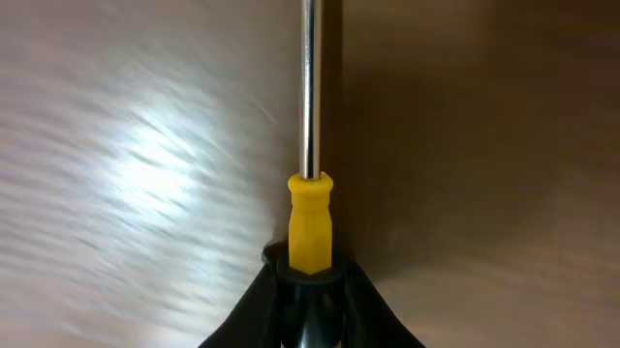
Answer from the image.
### Distance, point (402,216) to the screwdriver @ (310,116), in m? No need to be exact.
0.04

### Looking at this photo, what's the depth of point (309,108), in m? No need to be exact.
0.07

### distance from camera to the screwdriver @ (310,116), in m? No need to be exact.
0.07

### Need depth of point (57,56) from the camera. In m, please. No need to be exact.
0.07

### What's the z-distance of point (402,216) from the camera, in m? No need to be exact.
0.09

### Estimate the depth separation of point (509,304) relative to point (232,124). In m, please. No need to be exact.
0.02

### From the camera, how far is point (576,181), in m? No need to be exact.
0.08

### What depth does the camera see point (443,172) at, in m? No need to be exact.
0.08

